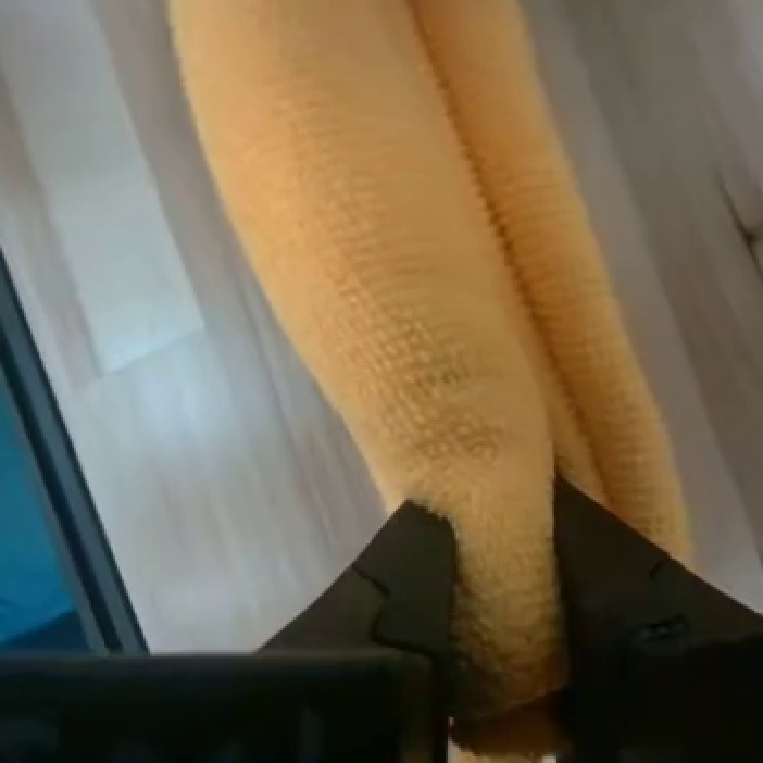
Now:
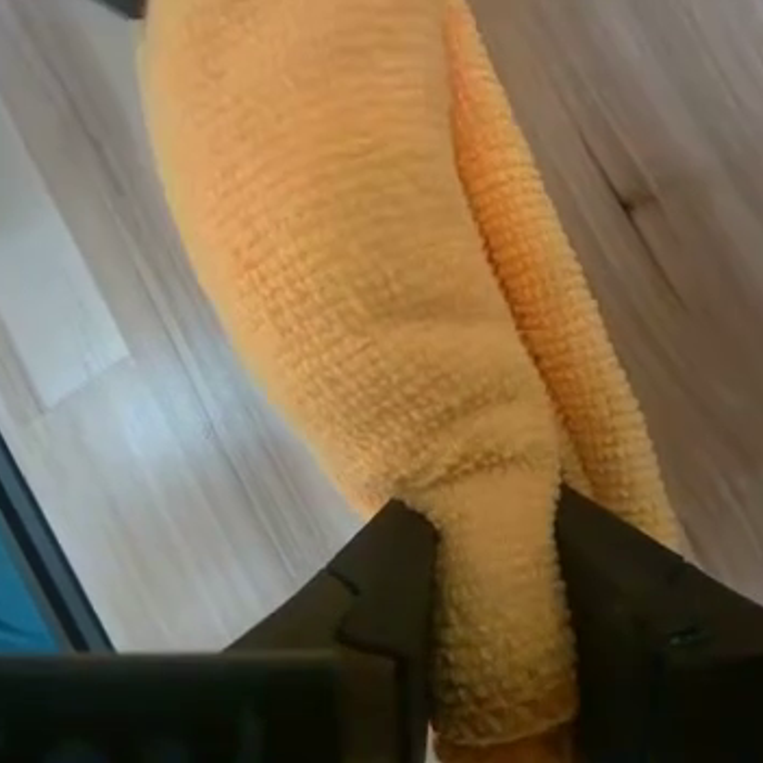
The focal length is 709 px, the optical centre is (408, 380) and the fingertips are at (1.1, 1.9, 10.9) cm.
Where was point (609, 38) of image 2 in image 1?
[757, 68]
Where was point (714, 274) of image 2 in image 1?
out of view
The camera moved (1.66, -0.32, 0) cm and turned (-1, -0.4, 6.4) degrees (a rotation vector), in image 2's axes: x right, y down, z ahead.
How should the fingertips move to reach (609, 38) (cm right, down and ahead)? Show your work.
Match in image 1: (757, 68)
Lens distortion: small
With the camera's turn undone = (757, 68) rotated by (1, 0.4, -6.4) degrees = (728, 14)
Parallax in x = 728 − 609 = 119 px
Pixels from centre = 728 − 408 = 320 px
Depth = (focal length × move right − pixels from centre × move ahead) / parallax = (709 × 1.66 − 320 × 0) / 119 = (1176.94 − 0) / 119 = 1176.94 / 119 = 9.9 cm
Right of the camera = (x − centre x) × depth / focal length = (609 − 408) × 9.9 / 709 = 2.8 cm
Down from the camera = (y − centre y) × depth / focal length = (38 − 380) × 9.9 / 709 = -4.8 cm
From the fingertips = (right, down, depth) − fingertips = (2.8, -4.8, 9.9) − (1.1, 1.9, 10.9) = (1.7, -6.7, -1.0) cm
Is that point where the fingertips would close? no
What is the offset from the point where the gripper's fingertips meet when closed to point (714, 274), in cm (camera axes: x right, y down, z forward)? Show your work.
Match in image 1: out of view, so can't triangulate
Estimated depth ≈ 10.3 cm
Right of the camera = (x − centre x) × depth / focal length = (714 − 408) × 10.3 / 709 = 4.4 cm
Down from the camera = (y − centre y) × depth / focal length = (274 − 380) × 10.3 / 709 = -1.5 cm
From the fingertips = (right, down, depth) − fingertips = (4.4, -1.5, 10.3) − (1.1, 1.9, 10.9) = (3.3, -3.4, -0.6) cm
Is that point where the fingertips would close? no
